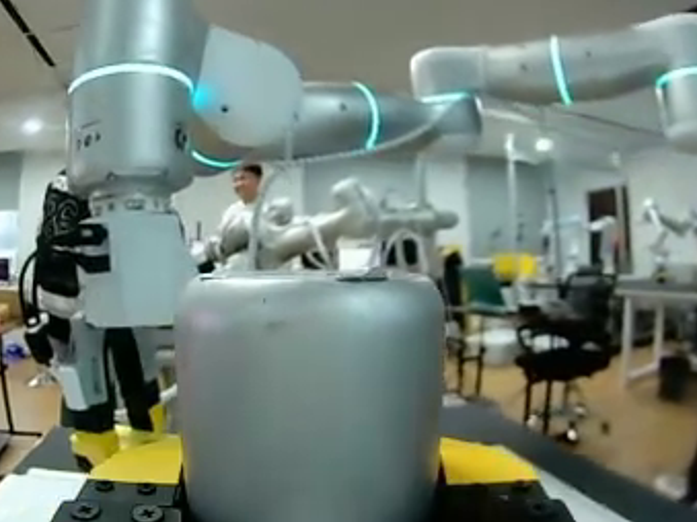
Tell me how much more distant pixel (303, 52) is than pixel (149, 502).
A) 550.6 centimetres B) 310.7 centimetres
B
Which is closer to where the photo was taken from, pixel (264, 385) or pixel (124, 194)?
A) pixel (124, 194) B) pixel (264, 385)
B
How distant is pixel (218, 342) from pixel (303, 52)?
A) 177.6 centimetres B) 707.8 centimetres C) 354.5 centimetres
C
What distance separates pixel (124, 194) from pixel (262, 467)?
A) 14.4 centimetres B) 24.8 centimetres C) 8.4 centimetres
B
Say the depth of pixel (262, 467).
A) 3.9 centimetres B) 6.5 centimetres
B
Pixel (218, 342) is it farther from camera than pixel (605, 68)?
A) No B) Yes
A
